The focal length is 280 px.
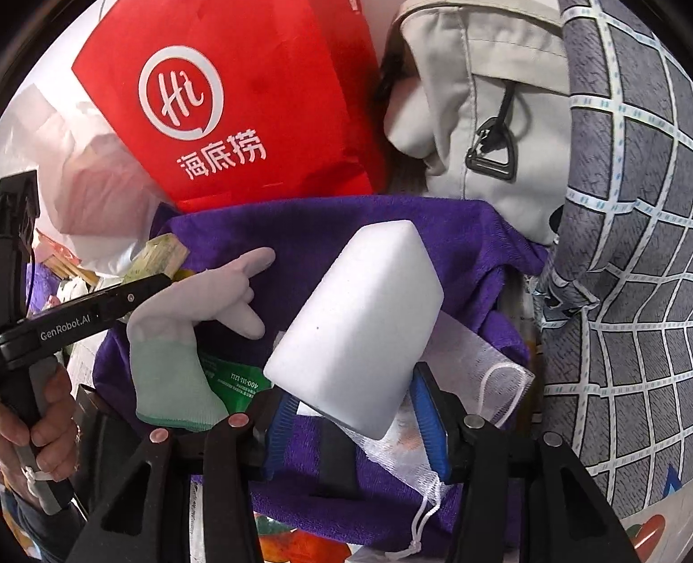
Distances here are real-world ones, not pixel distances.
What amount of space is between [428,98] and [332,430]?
211mm

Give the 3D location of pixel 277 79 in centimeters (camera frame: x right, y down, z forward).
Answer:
(-4.2, -12.3, 13.1)

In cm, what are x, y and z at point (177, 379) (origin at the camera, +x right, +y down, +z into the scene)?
(-10.5, 5.8, 14.0)

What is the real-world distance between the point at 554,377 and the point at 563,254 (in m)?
0.063

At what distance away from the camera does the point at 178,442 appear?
62mm

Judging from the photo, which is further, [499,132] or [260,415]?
[499,132]

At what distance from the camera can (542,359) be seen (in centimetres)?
12.4

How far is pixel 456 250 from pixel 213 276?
15.1cm

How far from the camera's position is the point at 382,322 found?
0.099 m

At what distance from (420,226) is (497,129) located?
0.084 metres

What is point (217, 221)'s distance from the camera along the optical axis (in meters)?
0.242

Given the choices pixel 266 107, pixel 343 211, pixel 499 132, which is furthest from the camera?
pixel 343 211

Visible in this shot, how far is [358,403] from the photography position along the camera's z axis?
3.52 inches

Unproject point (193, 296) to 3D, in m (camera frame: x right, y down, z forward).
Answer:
(-0.090, 0.008, 0.145)

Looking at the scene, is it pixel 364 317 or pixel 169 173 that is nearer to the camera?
pixel 364 317

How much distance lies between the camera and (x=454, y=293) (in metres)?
0.154

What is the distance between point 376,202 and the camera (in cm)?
19.1

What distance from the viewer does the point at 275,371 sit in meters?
0.089

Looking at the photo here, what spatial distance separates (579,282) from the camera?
0.338 feet

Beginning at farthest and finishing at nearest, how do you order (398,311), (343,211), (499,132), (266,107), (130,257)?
(130,257), (343,211), (266,107), (499,132), (398,311)

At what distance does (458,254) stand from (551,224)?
7.5 centimetres

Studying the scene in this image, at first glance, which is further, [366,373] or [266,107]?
[266,107]

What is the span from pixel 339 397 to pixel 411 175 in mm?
207
